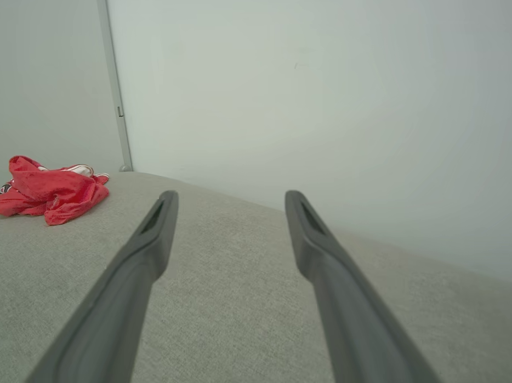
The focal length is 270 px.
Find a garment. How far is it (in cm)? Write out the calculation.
Position in the image: (55, 193)
Opposite edges: (46, 221), (53, 169)
Size in the image = sqrt((53 - 46)**2 + (221 - 169)**2) = 52 px
Physical size ~ 8.7 cm
Distance from the camera = focal length * physical size / size in the image = 270 * 8.7 / 52 = 45.2 cm
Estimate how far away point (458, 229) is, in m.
0.49
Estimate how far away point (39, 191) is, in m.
0.43
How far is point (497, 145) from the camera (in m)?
0.42
